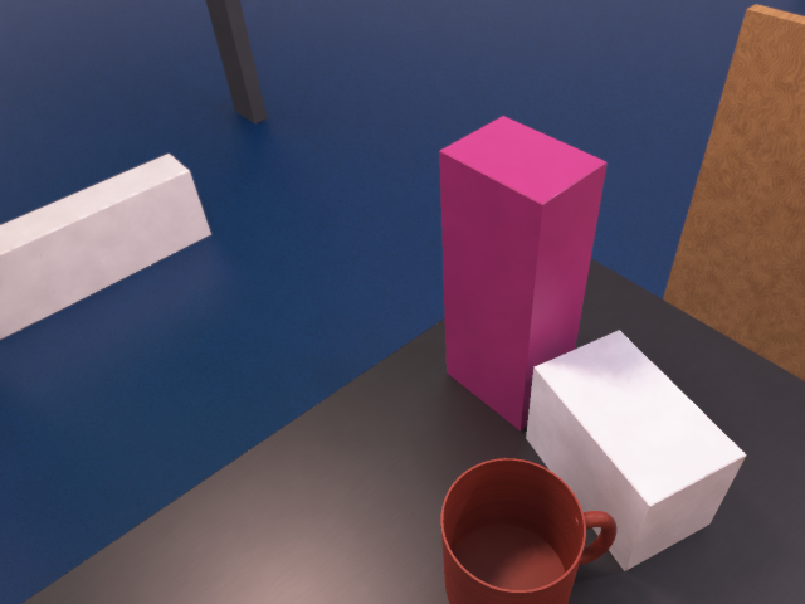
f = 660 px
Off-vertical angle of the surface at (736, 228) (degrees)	0
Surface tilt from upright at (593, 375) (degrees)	90
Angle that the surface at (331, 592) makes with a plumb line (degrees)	90
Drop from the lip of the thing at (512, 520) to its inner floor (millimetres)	86
